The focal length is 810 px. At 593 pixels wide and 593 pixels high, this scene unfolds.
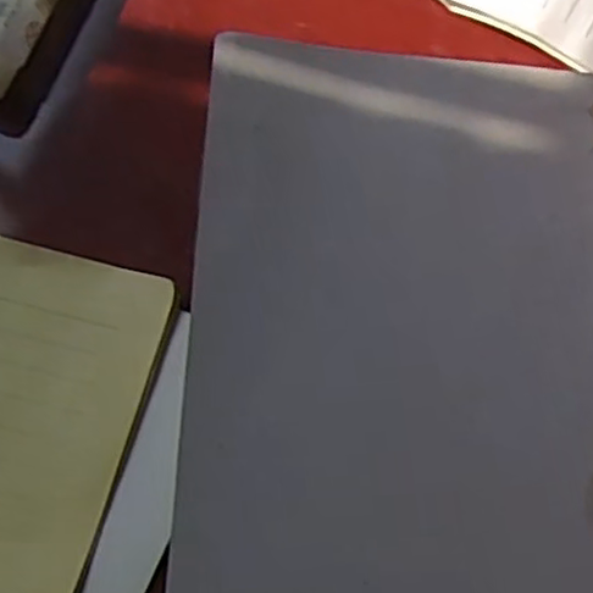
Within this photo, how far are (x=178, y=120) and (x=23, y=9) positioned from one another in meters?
0.067

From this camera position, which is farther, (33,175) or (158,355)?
(33,175)

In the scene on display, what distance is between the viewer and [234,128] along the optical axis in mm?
282

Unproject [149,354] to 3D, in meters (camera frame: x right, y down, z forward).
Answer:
(-0.048, 0.019, 0.274)

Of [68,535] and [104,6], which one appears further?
[104,6]

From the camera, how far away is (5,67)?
0.305 metres

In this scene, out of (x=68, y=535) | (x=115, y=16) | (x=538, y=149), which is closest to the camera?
(x=68, y=535)

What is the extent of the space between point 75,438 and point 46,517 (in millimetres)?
26

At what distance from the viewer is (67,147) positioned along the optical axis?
30.8cm

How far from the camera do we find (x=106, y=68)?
0.317 m

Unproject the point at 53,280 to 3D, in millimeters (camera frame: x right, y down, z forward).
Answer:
(-82, -5, 284)

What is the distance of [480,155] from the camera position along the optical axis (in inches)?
11.20

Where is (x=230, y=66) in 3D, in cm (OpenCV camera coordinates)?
(-2.3, -7.9, 28.5)

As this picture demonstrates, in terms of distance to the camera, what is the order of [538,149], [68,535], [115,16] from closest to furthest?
[68,535] → [538,149] → [115,16]

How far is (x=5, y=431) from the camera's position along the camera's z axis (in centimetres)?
26.9

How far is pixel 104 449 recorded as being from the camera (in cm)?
26.5

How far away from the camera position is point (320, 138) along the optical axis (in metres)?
0.283

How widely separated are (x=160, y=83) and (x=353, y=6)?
8.0cm

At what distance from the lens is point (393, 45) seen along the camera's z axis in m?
0.317

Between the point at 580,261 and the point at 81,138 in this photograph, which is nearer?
the point at 580,261

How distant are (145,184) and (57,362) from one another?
72 mm

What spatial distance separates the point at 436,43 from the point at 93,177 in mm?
139

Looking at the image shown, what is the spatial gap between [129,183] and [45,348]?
67 millimetres
